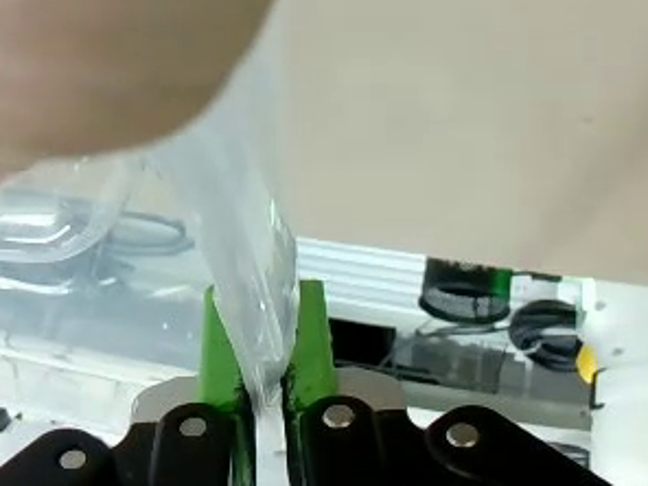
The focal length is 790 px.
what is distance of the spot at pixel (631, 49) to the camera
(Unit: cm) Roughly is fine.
about 31 cm

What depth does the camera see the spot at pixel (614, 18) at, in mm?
about 295 mm

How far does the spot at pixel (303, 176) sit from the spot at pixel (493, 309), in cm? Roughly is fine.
about 31 cm

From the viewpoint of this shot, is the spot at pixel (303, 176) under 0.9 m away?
yep

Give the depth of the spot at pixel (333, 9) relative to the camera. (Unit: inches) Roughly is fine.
about 13 in

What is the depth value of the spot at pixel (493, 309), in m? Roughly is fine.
about 0.70 m

